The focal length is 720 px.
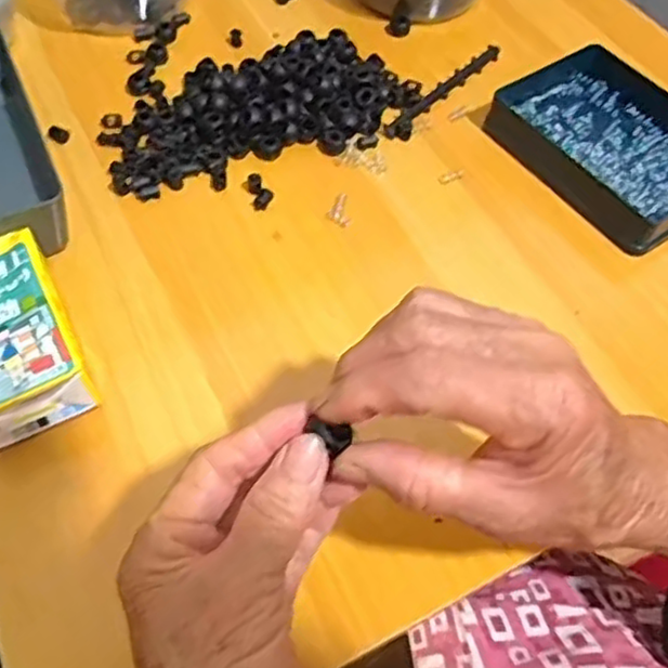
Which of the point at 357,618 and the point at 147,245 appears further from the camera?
the point at 147,245

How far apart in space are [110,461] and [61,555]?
0.166 ft

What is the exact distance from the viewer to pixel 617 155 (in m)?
0.500

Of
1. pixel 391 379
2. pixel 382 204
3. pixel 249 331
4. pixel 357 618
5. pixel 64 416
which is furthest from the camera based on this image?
pixel 382 204

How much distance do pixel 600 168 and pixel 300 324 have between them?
9.32 inches

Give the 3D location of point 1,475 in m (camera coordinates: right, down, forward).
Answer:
(-0.170, 0.072, 0.371)

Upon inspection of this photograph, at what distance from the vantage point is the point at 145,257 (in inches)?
17.59

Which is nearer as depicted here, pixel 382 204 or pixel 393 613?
pixel 393 613

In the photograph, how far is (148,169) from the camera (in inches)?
18.89

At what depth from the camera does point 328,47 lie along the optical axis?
21.45 inches

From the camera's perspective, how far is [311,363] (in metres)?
0.414

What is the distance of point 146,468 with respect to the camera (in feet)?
1.241

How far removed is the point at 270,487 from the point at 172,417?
14.9 cm

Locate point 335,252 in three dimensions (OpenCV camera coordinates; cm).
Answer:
(0.0, -5.2, 45.7)

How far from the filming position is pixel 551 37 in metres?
0.567

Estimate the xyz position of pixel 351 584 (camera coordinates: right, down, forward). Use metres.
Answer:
(0.008, 0.117, 0.354)

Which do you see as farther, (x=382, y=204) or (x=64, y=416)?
(x=382, y=204)

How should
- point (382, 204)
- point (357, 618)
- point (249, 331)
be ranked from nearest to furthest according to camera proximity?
point (357, 618), point (249, 331), point (382, 204)

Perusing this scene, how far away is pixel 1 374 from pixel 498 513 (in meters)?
0.245

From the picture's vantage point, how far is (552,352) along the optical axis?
0.254 m

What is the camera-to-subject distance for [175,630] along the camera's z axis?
23.1cm

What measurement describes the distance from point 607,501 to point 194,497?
0.145 metres

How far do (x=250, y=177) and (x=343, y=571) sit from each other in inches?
9.98
